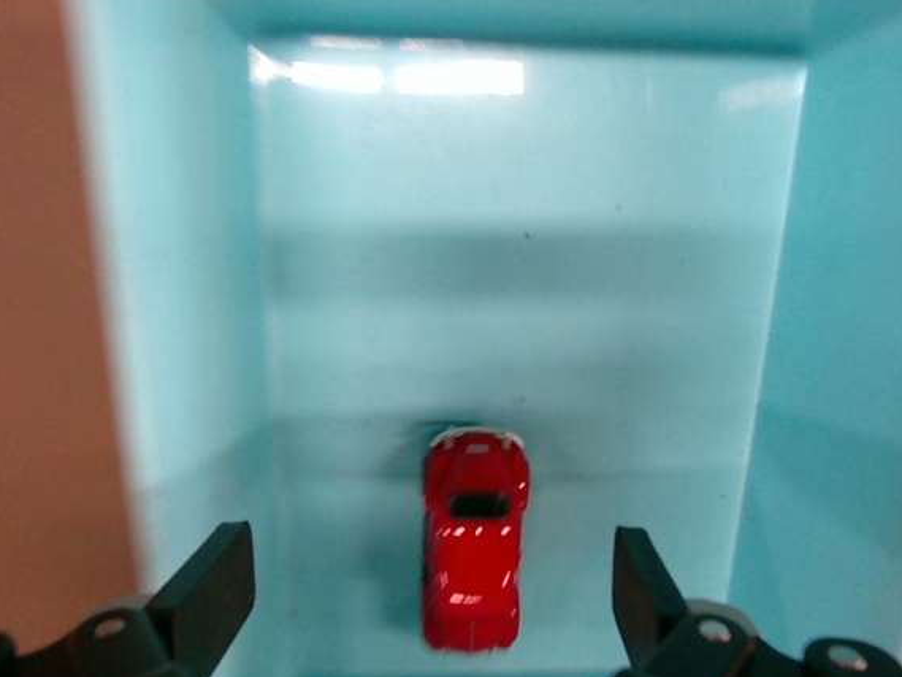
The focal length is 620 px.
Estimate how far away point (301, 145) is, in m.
0.243
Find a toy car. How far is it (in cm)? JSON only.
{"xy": [477, 484], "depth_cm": 23.5}
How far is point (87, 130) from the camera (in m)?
0.242
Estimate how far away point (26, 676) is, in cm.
10.1
